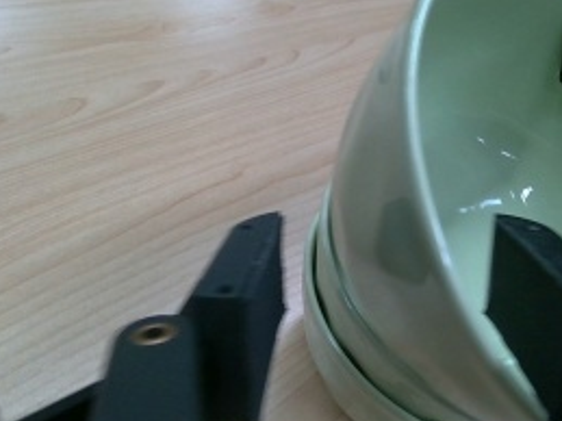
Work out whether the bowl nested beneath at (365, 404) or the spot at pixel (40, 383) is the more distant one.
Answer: The spot at pixel (40, 383)
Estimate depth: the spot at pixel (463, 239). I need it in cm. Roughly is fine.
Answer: About 16 cm
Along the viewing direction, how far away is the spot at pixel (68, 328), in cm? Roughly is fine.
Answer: About 21 cm
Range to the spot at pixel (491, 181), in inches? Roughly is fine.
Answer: About 6 in
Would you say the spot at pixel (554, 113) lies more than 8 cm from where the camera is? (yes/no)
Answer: Yes
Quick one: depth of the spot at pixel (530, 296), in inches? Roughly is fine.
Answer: About 3 in
